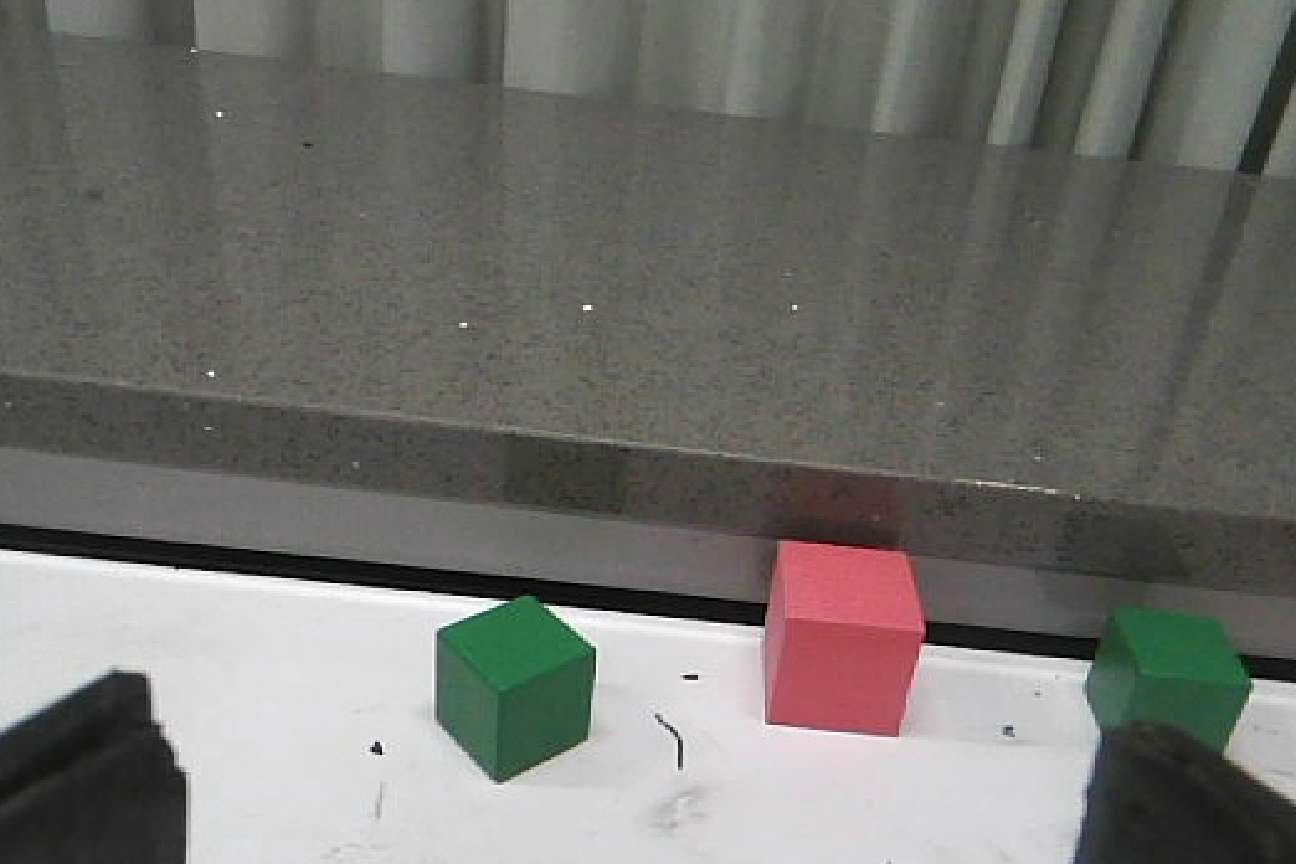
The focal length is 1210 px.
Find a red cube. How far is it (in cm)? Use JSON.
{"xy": [842, 636], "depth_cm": 51.1}
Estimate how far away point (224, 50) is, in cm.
108.9
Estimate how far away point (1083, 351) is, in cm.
69.3
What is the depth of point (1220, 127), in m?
1.079
